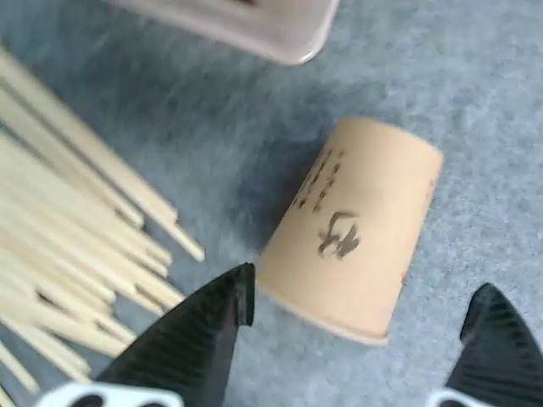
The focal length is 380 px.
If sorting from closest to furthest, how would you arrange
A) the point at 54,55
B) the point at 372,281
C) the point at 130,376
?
the point at 130,376 → the point at 372,281 → the point at 54,55

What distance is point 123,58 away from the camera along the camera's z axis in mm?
204

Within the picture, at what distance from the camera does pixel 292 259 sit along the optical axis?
0.509 ft

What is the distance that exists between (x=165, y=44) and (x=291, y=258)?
0.134m

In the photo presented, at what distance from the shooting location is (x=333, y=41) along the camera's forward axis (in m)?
0.203

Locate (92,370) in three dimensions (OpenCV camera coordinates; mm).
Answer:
(-113, 99, 229)

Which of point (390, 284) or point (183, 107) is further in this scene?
point (183, 107)

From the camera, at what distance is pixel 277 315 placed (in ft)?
0.737

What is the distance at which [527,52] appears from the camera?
8.02 inches

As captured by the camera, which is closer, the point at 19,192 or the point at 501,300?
the point at 501,300

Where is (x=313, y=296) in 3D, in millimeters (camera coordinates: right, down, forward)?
(12, 35, 146)

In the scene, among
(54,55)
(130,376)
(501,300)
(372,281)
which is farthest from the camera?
(54,55)

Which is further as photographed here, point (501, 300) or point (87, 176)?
point (87, 176)

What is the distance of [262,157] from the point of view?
0.211m

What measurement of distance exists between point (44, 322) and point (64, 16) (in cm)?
16.7

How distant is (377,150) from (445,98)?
0.077 m

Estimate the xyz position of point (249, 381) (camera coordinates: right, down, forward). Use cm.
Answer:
(-2.0, 10.7, 23.1)

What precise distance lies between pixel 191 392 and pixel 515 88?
21.7 centimetres

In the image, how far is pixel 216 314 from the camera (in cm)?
10.3

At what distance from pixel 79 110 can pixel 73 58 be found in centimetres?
2.7

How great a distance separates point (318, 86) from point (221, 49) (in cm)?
5.5

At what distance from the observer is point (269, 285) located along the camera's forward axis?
0.510ft

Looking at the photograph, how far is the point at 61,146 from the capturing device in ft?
0.683
